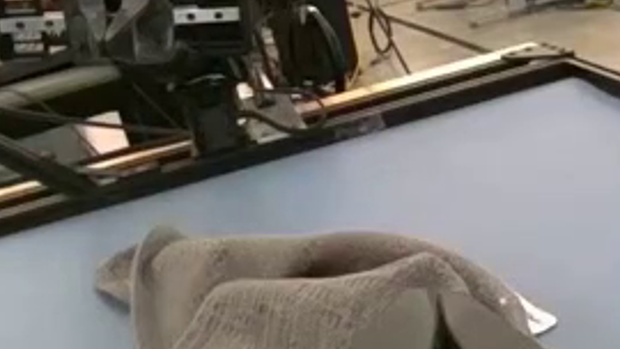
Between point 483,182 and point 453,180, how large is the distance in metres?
0.028

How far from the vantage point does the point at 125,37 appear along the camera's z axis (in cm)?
53.2

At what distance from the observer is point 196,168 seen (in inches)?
29.50

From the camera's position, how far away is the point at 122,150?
0.819 metres

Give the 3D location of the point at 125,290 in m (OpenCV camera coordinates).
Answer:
(-0.134, 0.085, 0.547)

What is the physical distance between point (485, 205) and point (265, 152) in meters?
0.285

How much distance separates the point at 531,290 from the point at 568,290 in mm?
21

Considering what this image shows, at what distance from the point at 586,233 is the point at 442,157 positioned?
20.9 centimetres

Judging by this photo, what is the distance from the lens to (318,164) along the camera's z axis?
71.6cm

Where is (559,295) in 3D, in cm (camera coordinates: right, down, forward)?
(13.8, 6.7, 40.2)

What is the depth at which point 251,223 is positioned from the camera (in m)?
0.617

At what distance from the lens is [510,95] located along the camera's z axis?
77.0 cm

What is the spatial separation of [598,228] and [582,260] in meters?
0.041

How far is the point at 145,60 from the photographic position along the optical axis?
0.550m

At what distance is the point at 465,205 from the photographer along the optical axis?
545mm

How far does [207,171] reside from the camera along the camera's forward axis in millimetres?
751

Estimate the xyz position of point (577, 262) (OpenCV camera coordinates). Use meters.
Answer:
(0.158, 0.052, 0.428)
